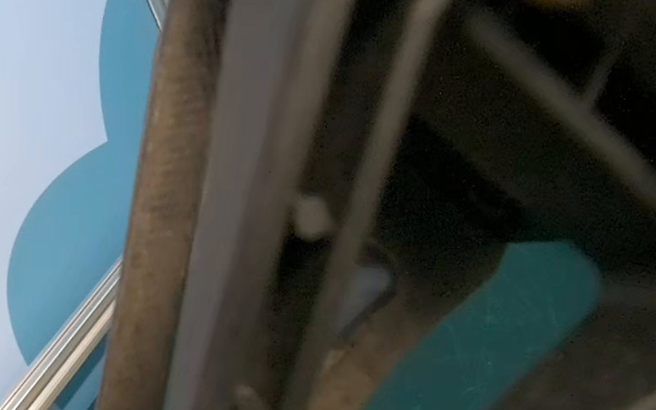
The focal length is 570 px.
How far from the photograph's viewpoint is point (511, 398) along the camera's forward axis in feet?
0.23

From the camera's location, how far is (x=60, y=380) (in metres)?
0.48

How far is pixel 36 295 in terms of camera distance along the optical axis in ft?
1.68

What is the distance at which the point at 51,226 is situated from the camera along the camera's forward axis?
21.00 inches

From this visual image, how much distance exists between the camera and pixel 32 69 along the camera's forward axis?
1.747 feet

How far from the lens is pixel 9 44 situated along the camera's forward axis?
0.51 m
